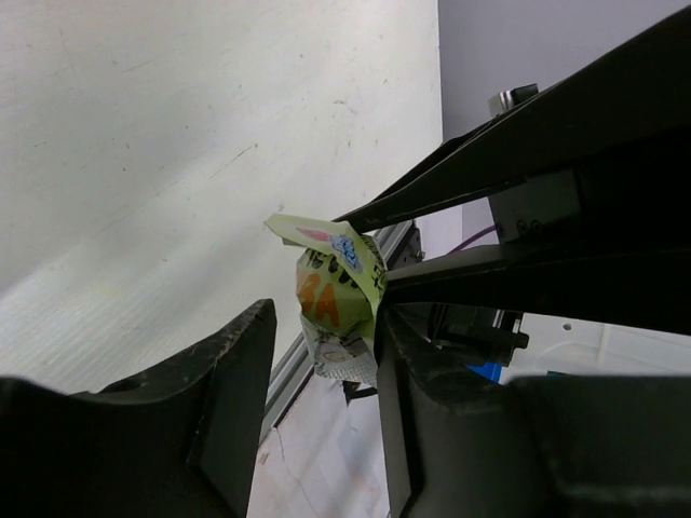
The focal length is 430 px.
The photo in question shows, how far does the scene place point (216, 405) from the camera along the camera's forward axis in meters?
0.088

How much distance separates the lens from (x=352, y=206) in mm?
379

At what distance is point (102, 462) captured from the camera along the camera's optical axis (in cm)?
5.3

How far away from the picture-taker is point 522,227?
158 mm

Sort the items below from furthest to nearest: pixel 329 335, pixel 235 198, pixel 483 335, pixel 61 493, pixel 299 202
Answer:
pixel 483 335 > pixel 299 202 > pixel 235 198 > pixel 329 335 > pixel 61 493

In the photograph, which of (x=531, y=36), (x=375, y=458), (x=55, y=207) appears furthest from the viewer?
(x=375, y=458)

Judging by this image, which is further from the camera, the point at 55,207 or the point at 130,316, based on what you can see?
the point at 130,316

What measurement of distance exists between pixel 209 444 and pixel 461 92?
59.4 centimetres

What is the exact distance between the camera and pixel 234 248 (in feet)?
0.851

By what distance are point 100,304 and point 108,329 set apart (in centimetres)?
1.3

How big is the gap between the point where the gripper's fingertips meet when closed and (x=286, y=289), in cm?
16.9

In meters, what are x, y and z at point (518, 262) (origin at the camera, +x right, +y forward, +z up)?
(0.051, 0.119, 0.000)

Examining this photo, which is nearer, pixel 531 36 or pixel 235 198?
pixel 235 198

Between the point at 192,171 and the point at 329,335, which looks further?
the point at 192,171

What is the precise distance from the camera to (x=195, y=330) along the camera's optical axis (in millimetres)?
244

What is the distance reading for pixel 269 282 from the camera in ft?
0.968

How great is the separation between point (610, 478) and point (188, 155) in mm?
221

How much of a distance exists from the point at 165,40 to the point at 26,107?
0.232ft

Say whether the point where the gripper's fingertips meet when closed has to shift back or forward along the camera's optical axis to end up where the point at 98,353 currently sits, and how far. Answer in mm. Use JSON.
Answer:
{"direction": "forward", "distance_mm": 45}

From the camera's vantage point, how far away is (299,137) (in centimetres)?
29.4

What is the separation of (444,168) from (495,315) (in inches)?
11.97

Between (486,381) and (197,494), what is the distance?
58 mm

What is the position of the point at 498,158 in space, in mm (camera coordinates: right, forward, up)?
(43, 114, 28)

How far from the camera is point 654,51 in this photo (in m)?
0.084

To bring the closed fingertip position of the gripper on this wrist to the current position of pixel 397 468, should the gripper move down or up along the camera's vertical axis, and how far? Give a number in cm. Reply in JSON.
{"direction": "down", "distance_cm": 3.0}

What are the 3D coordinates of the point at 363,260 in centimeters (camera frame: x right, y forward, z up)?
(0.8, 13.3, 0.1)

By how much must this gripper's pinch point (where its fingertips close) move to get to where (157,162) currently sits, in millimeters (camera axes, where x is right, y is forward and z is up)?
(-81, 52, 65)
